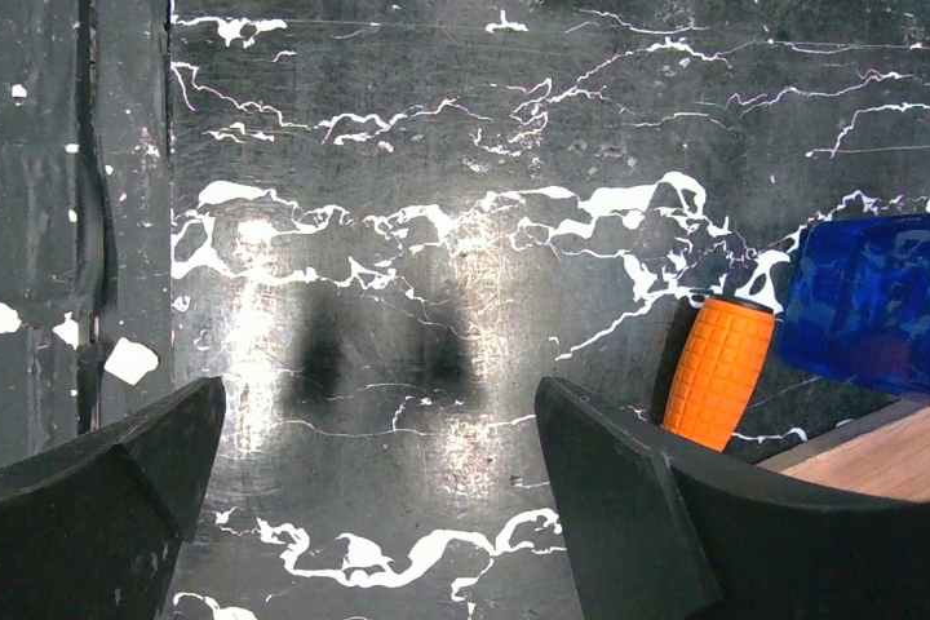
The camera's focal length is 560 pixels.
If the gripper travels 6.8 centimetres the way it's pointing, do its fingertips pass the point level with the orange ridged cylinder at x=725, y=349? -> yes
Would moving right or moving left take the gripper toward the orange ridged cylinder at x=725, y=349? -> right
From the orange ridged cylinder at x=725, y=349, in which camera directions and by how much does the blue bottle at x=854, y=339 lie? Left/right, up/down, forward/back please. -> right 3.8 centimetres, up 0.4 centimetres, back 1.2 centimetres
